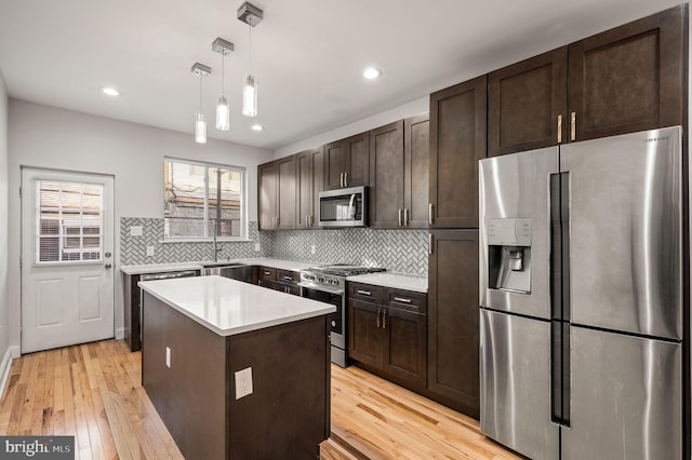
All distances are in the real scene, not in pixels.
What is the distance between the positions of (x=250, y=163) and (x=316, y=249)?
1841mm

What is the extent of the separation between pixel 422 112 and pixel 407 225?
1188 mm

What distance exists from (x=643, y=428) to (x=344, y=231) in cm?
331

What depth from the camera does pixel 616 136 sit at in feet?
5.66

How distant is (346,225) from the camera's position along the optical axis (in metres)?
3.75

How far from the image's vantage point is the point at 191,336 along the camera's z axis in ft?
6.23

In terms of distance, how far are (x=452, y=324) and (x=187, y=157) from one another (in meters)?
4.15

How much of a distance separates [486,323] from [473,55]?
6.56ft

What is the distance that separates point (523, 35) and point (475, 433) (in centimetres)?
274

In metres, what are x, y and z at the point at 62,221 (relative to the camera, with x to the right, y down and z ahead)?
(-3.24, -0.09, 3.87)

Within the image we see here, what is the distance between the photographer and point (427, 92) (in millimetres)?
3330

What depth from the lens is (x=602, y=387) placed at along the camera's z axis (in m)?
1.75

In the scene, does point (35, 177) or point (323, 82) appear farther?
point (35, 177)

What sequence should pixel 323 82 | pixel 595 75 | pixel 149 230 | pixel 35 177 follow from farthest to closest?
pixel 149 230, pixel 35 177, pixel 323 82, pixel 595 75

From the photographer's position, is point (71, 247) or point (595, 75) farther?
point (71, 247)

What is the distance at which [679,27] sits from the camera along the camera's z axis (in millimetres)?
1620

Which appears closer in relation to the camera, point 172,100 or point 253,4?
point 253,4

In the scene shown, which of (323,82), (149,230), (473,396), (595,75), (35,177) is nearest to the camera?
(595,75)

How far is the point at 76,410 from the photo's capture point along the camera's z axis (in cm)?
253

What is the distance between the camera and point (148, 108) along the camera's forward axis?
3785mm

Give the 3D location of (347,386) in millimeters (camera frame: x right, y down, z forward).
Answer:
(14, 1384, 3002)

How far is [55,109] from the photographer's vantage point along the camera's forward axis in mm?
3777

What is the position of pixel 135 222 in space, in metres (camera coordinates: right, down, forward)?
(-2.68, -0.09, 4.32)
